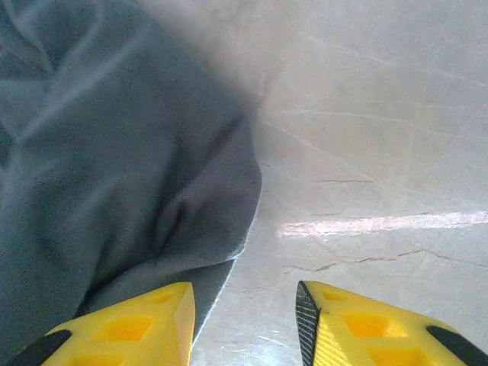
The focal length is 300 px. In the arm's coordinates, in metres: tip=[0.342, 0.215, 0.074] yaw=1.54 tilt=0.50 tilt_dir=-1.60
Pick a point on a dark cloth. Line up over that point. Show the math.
Dark cloth: at (131, 175)
Going straight down, the gripper lands at: (305, 208)
Offset right in the image ≈ -0.077 m
Offset up in the image ≈ 0.014 m
Image right, in the arm's axes = (cos(yaw), sin(yaw)) = (cos(1.54), sin(1.54)) = (0.031, 1.000)
Image up, in the arm's axes = (-sin(yaw), cos(yaw)) = (-1.000, 0.031)
Move = offset right × image right + offset up × image up = -0.077 × (0.031, 1.000) + 0.014 × (-1.000, 0.031) = (-0.016, -0.077) m
New position = tip + move = (0.342, 0.215) + (-0.016, -0.077) = (0.326, 0.138) m
Distance to move = √((-0.016)² + (-0.077)²) = 0.079 m
Lined up to begin with (within 0.02 m)? 0.079 ≥ 0.02, so no
